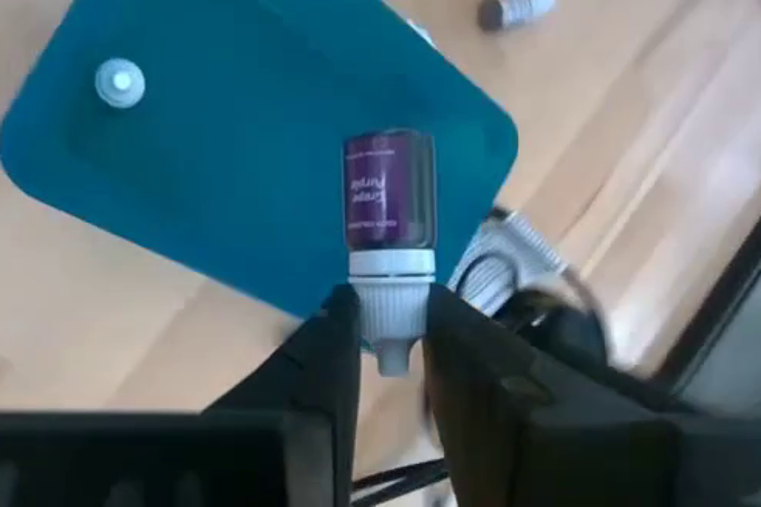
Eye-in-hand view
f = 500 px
Ranking the purple-labelled bottle seen at x=389, y=158 and the teal rectangular plastic tray seen at x=286, y=65 by distance from the camera, which comes out farther? -> teal rectangular plastic tray
What's the actual width across the purple-labelled bottle seen at x=389, y=158, in cm? -> 1.6
how far apart the teal rectangular plastic tray seen at x=286, y=65 and the purple-labelled bottle seen at x=389, y=158
(Unit: cm) -> 16.7
wondering how long the purple-labelled bottle seen at x=389, y=158 is
(Unit: cm) -> 4.8
